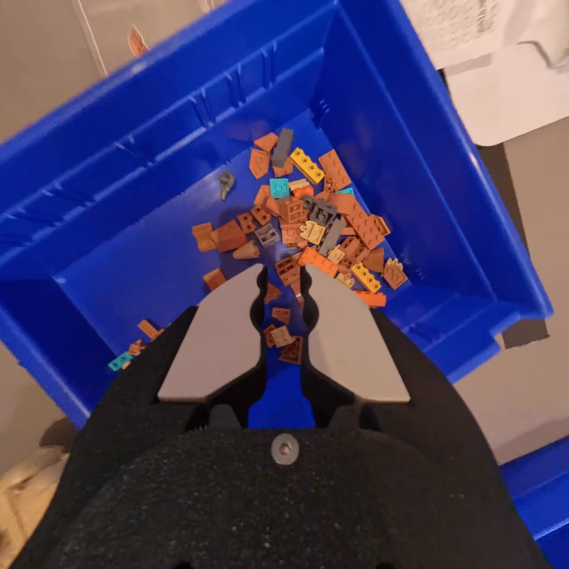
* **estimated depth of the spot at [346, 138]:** 18.6 cm
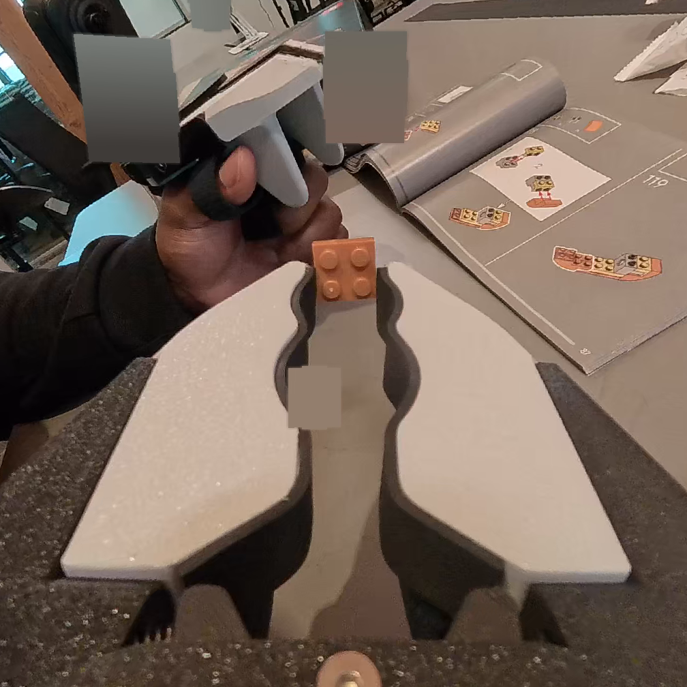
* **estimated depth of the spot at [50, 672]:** 5.6 cm
